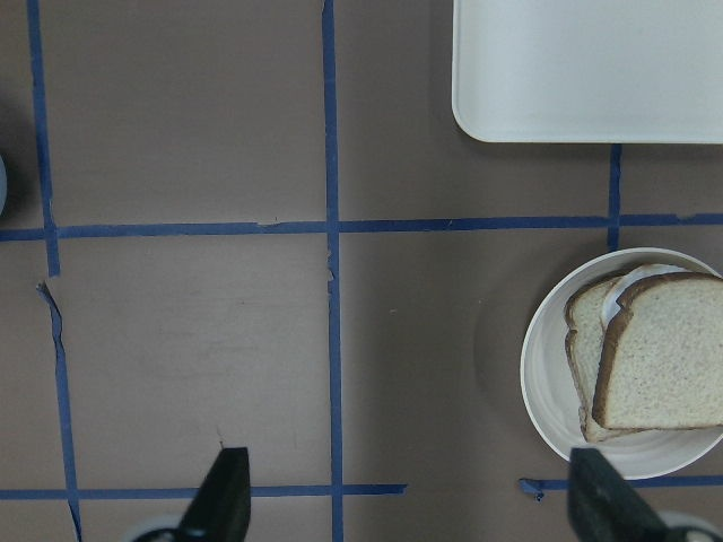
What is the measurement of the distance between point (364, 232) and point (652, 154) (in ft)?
0.834

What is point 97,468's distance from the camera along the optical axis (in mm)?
476

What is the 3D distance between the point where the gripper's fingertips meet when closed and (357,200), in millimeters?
313

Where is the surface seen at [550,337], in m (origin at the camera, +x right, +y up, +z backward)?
(0.163, -0.056, -0.459)

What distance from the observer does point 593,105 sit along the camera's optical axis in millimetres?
438

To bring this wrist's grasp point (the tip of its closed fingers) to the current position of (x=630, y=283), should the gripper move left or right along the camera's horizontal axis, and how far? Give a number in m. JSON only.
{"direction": "right", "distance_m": 0.200}

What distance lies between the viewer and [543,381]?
46.3cm

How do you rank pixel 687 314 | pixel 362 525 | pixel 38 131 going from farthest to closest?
pixel 362 525
pixel 38 131
pixel 687 314

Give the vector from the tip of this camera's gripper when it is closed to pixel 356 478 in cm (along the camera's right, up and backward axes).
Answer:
(-2.0, -13.0, -31.9)

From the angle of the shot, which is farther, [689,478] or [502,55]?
[689,478]

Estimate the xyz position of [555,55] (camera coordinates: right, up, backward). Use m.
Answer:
(0.158, 0.180, -0.434)

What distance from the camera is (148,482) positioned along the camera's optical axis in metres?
0.479

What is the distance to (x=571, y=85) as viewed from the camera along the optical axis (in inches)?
17.17

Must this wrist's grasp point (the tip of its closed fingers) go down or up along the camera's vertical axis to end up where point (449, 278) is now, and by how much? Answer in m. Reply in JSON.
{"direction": "up", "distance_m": 0.053}

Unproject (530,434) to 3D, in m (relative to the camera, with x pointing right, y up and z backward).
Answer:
(0.151, -0.146, -0.476)

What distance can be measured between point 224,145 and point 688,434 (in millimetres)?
479

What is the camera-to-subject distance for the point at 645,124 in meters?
0.440

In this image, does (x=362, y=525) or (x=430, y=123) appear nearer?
(x=430, y=123)

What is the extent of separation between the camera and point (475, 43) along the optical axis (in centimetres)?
43.2

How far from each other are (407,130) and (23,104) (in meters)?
0.323

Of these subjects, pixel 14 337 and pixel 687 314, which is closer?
pixel 687 314

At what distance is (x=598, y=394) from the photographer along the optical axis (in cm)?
44.0

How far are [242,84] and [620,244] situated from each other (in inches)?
13.85

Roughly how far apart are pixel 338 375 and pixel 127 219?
0.227 metres

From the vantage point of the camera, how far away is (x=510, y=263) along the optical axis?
0.456 meters

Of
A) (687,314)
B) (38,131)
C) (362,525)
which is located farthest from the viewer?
(362,525)

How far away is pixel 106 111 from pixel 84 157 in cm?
4.4
